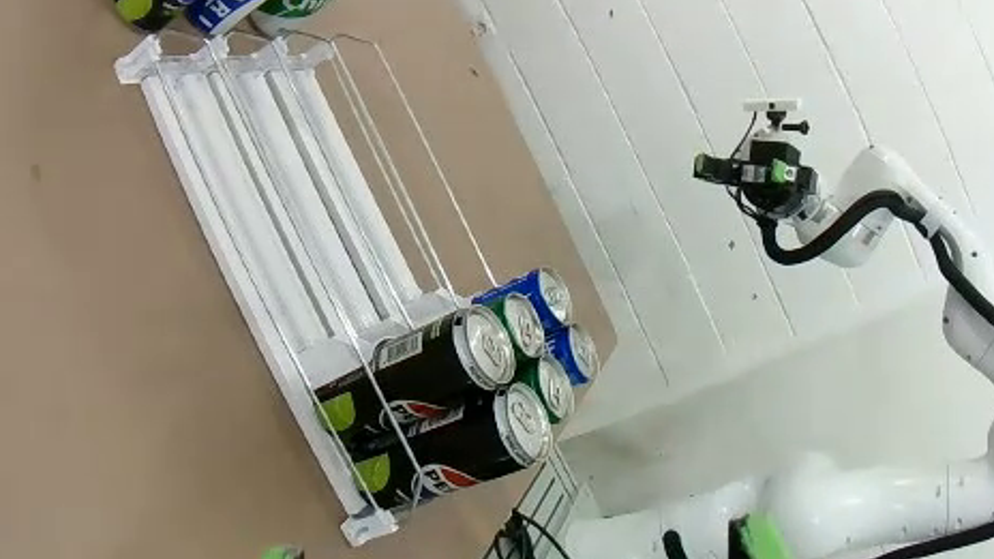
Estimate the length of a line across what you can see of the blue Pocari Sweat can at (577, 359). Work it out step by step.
Actual size ≈ 4.7 cm
Edge pixels: (563, 331), (588, 381)
Apparent size = √((588 − 563)² + (381 − 331)²) = 56 px
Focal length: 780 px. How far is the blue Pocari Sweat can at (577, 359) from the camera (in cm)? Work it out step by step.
Distance from the camera = focal length × actual size ÷ apparent size = 780 × 4.7 ÷ 56 = 65.5 cm
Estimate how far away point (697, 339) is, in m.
2.11
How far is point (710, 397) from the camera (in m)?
2.13
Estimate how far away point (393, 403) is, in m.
0.49
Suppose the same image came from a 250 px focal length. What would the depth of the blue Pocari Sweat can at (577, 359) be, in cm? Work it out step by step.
Distance from the camera = focal length × actual size ÷ apparent size = 250 × 4.7 ÷ 56 = 21.0 cm
